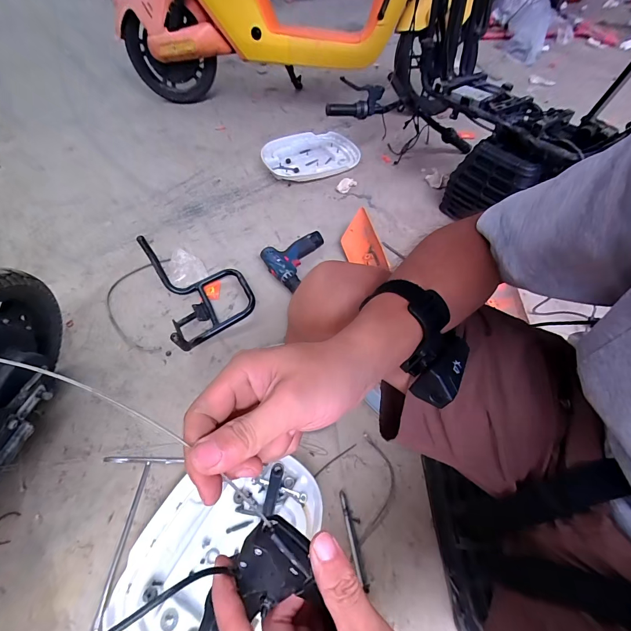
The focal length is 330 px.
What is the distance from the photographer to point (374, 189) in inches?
46.57

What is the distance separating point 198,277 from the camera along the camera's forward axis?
935 mm

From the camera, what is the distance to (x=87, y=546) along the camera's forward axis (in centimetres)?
58.2

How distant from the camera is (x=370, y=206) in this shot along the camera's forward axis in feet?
3.78

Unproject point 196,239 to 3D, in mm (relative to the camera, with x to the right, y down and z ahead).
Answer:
(-361, -231, 1012)

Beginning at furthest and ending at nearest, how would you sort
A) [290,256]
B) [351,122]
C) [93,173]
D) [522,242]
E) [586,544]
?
[351,122]
[93,173]
[290,256]
[586,544]
[522,242]

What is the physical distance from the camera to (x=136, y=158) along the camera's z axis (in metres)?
1.29

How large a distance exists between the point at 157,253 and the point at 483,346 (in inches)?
36.84

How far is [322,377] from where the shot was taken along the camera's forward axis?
0.19 meters

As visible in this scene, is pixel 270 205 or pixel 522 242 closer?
pixel 522 242

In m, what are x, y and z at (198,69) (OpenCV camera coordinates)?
(-0.504, -1.054, 1.425)

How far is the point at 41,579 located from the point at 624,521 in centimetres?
81.9

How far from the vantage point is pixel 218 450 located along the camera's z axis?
171 mm

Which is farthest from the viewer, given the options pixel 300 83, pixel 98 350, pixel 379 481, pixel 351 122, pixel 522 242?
pixel 300 83

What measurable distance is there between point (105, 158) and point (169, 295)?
0.82 metres

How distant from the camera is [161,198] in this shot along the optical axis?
3.712 feet

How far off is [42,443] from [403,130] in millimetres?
1525

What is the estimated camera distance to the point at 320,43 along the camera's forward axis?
4.314ft

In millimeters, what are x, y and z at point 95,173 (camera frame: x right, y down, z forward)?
(-816, -529, 1234)

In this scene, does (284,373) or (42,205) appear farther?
(42,205)

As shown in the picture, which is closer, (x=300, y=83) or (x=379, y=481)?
(x=379, y=481)

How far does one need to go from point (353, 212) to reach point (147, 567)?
3.508ft

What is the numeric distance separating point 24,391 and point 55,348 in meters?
0.22
